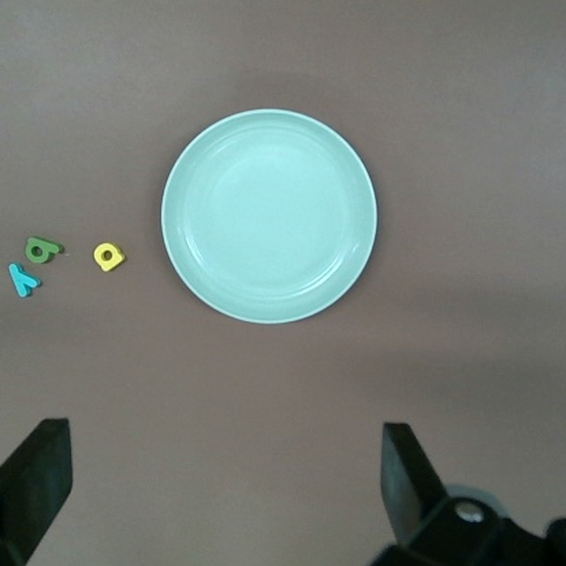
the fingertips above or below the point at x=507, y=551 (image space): Above.
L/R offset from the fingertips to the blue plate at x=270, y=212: Right: 0.02 m.
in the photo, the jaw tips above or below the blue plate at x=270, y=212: Below.
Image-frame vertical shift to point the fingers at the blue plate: Up.
